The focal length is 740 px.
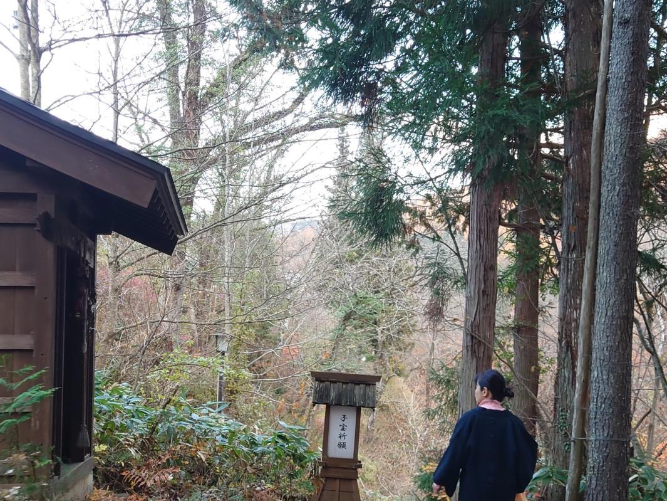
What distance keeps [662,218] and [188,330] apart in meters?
12.2

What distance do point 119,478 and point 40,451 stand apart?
288 centimetres

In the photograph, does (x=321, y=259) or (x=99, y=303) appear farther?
(x=321, y=259)

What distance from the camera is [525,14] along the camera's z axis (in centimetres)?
978

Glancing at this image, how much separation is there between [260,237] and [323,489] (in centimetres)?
1181

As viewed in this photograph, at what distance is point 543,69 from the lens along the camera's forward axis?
1074 centimetres

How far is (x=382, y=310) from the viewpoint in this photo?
2122 centimetres

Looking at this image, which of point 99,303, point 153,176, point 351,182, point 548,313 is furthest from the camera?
point 351,182

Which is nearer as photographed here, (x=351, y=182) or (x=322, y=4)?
(x=322, y=4)

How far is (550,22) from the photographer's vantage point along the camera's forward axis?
417 inches

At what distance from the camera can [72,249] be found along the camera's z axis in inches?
286

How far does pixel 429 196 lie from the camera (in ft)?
36.2

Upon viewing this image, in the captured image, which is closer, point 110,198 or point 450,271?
point 110,198

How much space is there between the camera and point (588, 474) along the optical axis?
6.48 meters

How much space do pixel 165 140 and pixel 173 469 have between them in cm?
991

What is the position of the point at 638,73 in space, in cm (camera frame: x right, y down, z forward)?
(277, -159, 676)

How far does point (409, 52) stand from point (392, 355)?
1343cm

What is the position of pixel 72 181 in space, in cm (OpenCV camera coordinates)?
(-218, -56, 631)

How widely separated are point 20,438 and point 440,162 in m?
6.32

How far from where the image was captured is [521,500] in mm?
6512

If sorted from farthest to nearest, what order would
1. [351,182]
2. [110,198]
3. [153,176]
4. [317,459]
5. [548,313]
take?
1. [351,182]
2. [548,313]
3. [317,459]
4. [110,198]
5. [153,176]

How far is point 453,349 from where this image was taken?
981 inches

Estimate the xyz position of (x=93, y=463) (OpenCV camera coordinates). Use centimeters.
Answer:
(-261, 231, 790)
